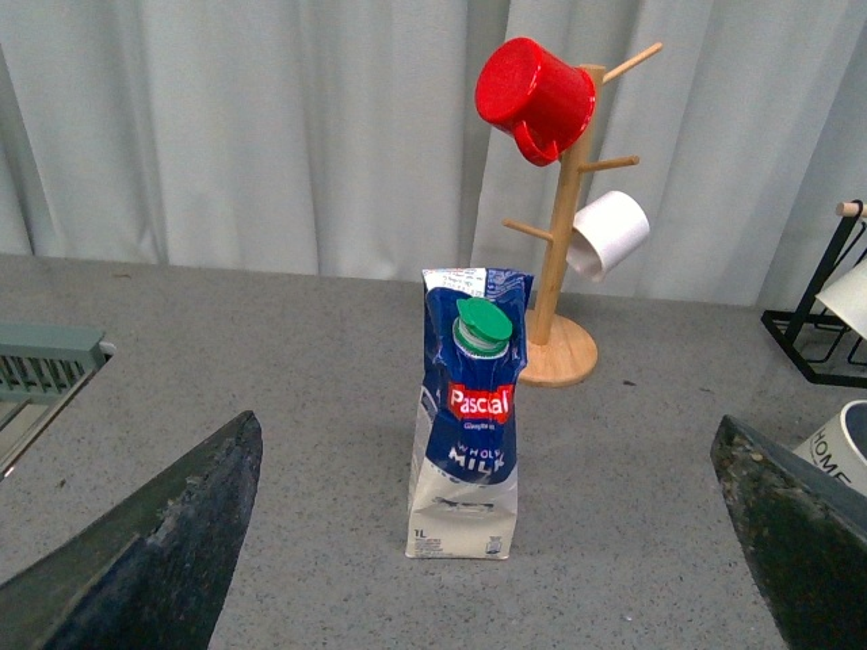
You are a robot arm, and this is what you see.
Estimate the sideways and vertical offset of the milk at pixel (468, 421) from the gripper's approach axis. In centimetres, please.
The gripper should go 0.8 cm to the right and 11.8 cm down.
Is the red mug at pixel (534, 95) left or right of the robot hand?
I'm going with right.
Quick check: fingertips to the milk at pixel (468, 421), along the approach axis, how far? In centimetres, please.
14.7 cm.
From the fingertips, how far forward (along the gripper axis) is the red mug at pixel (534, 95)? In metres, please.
0.346 m ahead.
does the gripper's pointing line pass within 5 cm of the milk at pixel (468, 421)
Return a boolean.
false
